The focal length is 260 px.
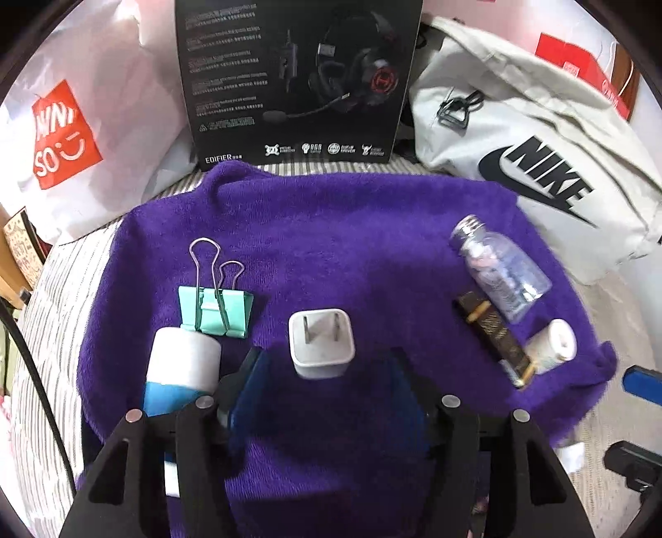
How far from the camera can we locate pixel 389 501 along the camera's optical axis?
0.293 ft

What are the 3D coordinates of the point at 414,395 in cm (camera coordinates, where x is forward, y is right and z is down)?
(7.9, 3.0, 3.8)

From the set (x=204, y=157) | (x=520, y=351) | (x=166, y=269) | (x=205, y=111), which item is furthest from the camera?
(x=204, y=157)

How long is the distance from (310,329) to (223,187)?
11.9cm

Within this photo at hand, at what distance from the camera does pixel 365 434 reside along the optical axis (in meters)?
0.11

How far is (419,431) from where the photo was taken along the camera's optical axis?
6.8 cm

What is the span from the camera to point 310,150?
0.23 m

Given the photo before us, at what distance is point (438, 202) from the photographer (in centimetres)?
19.0

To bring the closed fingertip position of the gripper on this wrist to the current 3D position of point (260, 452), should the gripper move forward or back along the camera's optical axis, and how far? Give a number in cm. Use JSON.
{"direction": "back", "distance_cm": 2.8}

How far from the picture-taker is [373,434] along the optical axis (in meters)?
0.11

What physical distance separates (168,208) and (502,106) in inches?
12.37

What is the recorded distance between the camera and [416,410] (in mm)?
75

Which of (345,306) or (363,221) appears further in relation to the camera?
(363,221)

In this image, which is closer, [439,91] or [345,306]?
[345,306]

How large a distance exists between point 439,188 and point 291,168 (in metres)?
0.15

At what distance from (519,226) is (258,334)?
228mm

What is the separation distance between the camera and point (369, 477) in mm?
98

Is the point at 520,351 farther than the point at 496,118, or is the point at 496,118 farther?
the point at 496,118

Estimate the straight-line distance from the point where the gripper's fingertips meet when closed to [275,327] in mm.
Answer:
32

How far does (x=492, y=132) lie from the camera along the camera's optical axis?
171 millimetres

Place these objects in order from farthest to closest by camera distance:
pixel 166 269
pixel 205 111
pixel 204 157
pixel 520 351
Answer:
pixel 204 157 → pixel 205 111 → pixel 166 269 → pixel 520 351

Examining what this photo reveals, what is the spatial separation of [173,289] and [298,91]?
19.4 centimetres

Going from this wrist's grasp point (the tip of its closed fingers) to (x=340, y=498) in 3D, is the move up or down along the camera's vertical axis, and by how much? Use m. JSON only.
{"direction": "down", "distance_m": 0.067}

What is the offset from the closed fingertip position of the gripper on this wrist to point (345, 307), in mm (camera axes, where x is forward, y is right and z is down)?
(18, 11, -23)

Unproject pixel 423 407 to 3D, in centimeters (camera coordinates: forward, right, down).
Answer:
(7.2, 3.1, 4.0)

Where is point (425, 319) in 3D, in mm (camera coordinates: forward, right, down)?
(147, 60, 20)

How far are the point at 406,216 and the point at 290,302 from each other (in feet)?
0.38
